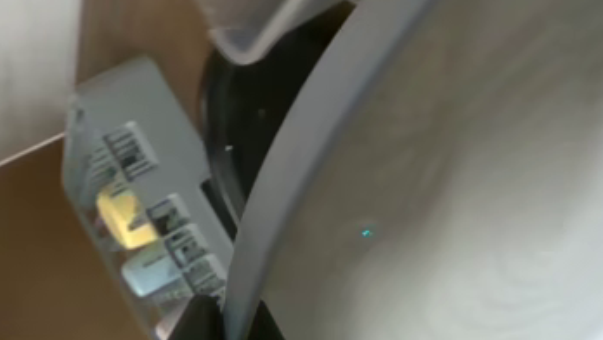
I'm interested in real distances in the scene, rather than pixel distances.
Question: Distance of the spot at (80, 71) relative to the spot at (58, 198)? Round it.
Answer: 37 centimetres

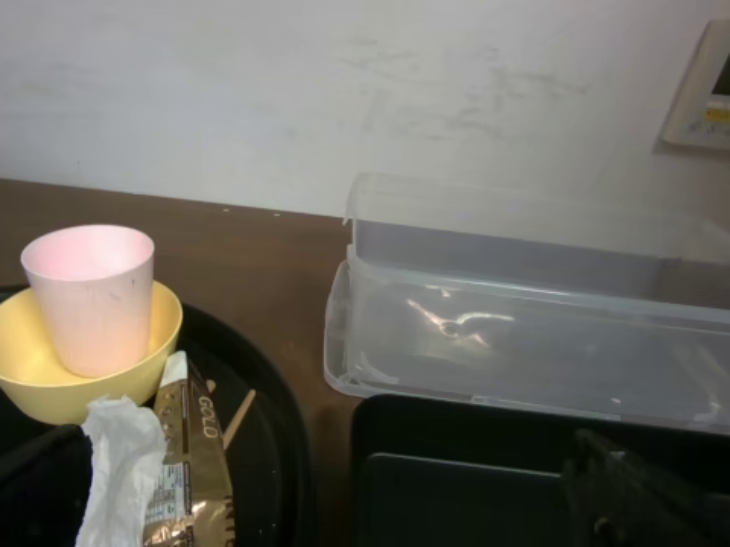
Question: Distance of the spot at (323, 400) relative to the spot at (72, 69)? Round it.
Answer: 49 centimetres

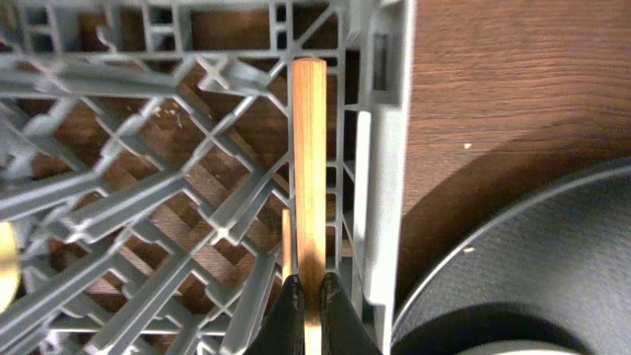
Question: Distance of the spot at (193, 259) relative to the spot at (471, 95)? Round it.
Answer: 20 centimetres

